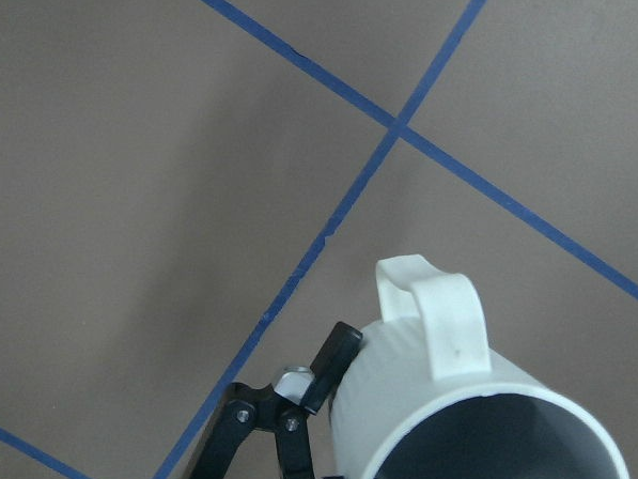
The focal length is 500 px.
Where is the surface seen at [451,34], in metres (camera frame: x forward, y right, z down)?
(0.379, 0.101, -0.156)

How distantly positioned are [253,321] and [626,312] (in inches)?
12.26

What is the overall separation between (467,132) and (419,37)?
81 millimetres

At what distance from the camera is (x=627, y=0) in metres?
0.377

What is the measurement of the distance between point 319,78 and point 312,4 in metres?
0.053

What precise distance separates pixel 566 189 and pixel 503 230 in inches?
2.32

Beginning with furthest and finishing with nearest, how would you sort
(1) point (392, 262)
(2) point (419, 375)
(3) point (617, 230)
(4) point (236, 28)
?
1. (3) point (617, 230)
2. (4) point (236, 28)
3. (1) point (392, 262)
4. (2) point (419, 375)

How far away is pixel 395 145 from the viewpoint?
390 mm

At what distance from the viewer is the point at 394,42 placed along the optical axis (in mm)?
378

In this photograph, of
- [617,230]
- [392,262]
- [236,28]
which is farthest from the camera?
[617,230]

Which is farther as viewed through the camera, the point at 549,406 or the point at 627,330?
the point at 627,330

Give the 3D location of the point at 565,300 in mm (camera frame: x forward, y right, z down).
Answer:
(413, 205, 51)

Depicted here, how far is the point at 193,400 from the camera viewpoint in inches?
16.47

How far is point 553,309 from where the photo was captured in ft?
1.359

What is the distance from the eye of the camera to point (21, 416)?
0.417 m

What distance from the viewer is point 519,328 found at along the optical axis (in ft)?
1.365

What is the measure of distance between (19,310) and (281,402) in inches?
11.90

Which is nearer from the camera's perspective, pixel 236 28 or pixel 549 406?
pixel 549 406

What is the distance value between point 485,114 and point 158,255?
0.922 ft

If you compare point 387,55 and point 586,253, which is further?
point 586,253

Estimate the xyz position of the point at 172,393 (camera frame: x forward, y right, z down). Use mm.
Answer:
(417, -123, 130)

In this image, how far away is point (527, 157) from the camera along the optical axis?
39.4 centimetres

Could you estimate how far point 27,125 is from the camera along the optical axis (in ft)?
1.249
